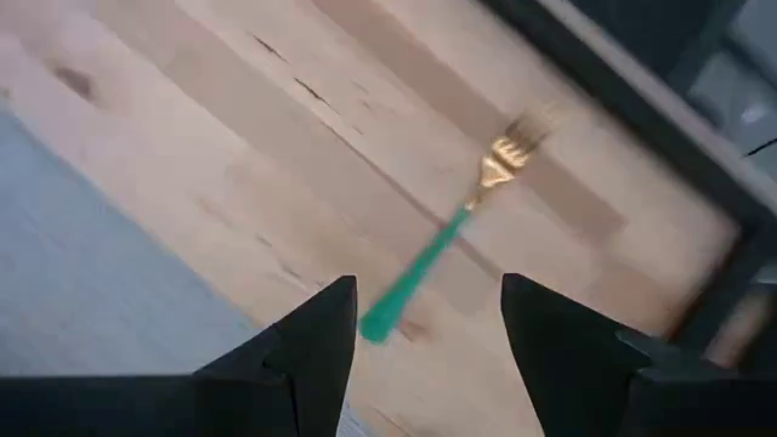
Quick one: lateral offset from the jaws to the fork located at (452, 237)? right 3 cm
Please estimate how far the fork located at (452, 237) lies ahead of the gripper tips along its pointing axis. roughly 15 cm
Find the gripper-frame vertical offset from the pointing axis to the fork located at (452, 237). down 5 cm
